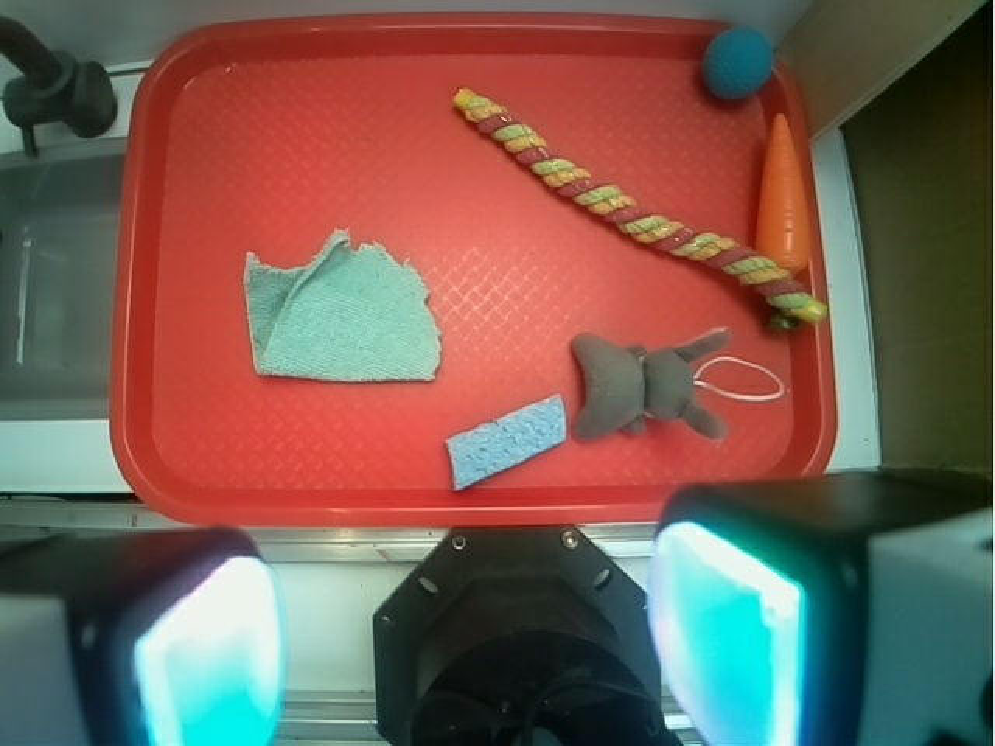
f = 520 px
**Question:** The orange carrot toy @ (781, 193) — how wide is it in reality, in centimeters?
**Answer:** Maybe 2.6 cm.

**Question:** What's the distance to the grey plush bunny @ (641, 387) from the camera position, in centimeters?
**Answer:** Looks like 26.6 cm.

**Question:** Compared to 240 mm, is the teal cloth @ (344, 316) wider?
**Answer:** No

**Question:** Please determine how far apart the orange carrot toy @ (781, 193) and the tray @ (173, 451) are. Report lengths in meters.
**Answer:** About 0.382 m.

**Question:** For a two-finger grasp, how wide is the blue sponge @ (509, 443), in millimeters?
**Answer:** Looks like 27 mm.

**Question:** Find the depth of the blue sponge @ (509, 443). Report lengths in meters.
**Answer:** 0.272 m.

